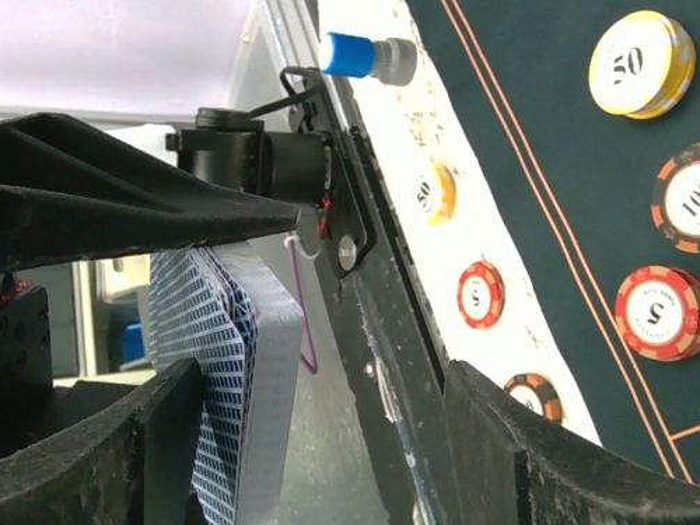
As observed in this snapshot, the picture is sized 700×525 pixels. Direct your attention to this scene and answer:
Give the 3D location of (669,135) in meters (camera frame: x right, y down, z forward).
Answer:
(0.136, -0.054, 0.260)

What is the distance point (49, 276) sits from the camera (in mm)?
2191

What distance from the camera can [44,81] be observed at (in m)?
0.74

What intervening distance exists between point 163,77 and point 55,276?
1.66 m

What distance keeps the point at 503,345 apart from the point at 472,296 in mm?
36

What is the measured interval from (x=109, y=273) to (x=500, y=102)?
2159 mm

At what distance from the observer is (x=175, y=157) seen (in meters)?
0.47

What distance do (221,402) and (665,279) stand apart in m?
0.20

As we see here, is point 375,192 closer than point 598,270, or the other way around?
point 598,270

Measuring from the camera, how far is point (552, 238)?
1.051 feet

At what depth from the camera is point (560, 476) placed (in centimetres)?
7.5

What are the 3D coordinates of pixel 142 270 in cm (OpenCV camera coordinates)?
(-78.2, 3.3, 228.1)

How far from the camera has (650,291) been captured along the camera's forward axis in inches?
10.15

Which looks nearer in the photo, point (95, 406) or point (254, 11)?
point (95, 406)

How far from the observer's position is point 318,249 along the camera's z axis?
1.920 feet

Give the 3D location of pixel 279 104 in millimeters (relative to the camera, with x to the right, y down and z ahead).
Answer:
(-57, -127, 496)

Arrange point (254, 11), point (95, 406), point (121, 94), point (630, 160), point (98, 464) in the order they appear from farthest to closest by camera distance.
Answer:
point (121, 94) > point (254, 11) > point (630, 160) > point (95, 406) > point (98, 464)

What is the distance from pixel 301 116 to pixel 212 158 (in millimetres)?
156

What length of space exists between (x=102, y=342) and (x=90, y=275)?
0.846ft

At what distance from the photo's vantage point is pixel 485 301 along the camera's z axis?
14.40 inches

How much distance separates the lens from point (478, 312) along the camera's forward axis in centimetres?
37.1

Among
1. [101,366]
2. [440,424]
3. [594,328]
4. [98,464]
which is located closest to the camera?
[98,464]

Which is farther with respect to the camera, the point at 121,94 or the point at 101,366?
the point at 101,366
